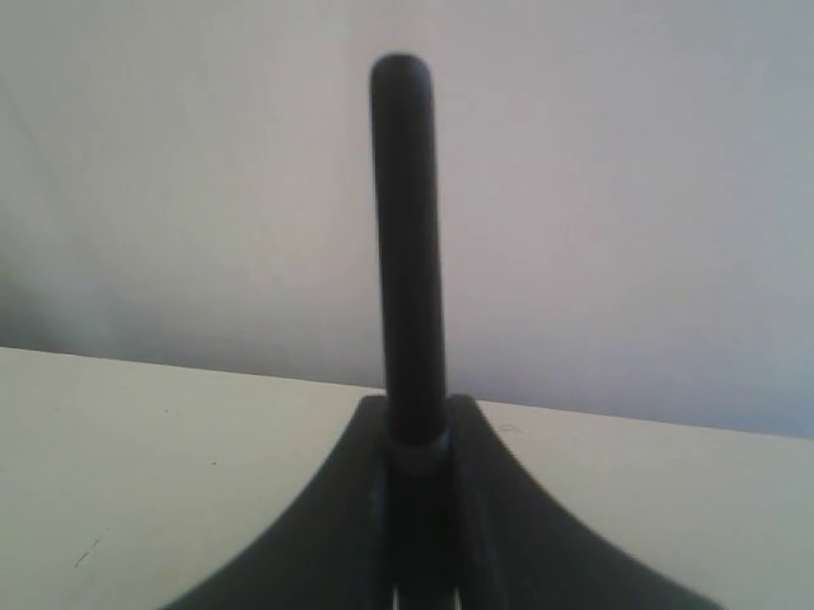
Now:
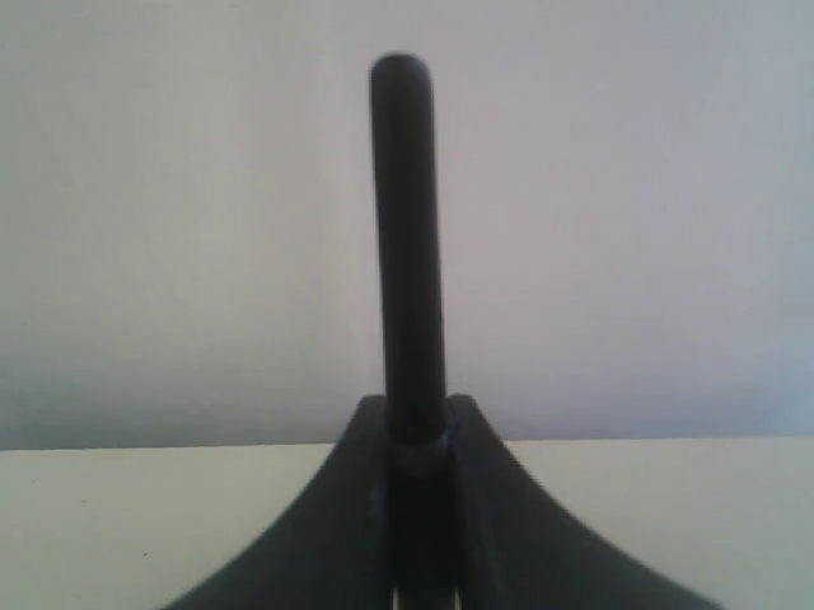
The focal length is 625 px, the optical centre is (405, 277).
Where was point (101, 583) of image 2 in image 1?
[179, 474]
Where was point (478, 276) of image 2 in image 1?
[558, 243]
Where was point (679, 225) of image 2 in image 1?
[774, 214]
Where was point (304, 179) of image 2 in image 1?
hidden
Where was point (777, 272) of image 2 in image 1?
out of view
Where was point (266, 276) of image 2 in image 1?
[354, 220]
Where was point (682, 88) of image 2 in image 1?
[796, 72]
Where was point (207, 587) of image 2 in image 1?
on the gripper
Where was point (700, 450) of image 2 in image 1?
[760, 443]
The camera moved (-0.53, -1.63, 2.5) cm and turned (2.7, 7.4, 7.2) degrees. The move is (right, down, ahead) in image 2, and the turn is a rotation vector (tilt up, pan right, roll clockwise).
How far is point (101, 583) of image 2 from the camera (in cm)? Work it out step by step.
Match in image 1: (179, 474)
Lens distortion: small
With the camera's turn undone = (179, 474) rotated by (-2.7, -7.4, -7.2) degrees = (109, 553)
Shift in y = 553 - 583 = -30 px
Pixels from centre = 553 - 277 = 276 px
Depth = (focal length * move down - pixels from centre * move ahead) / shift = (625 * (-1.63) - 276 * 2.5) / (-30) = (-1018.75 - 690) / (-30) = -1708.75 / (-30) = 57.0 cm
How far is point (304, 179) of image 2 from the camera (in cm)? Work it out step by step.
Match in image 1: hidden, so can't triangulate
Depth by eye ≈ 60.3 cm
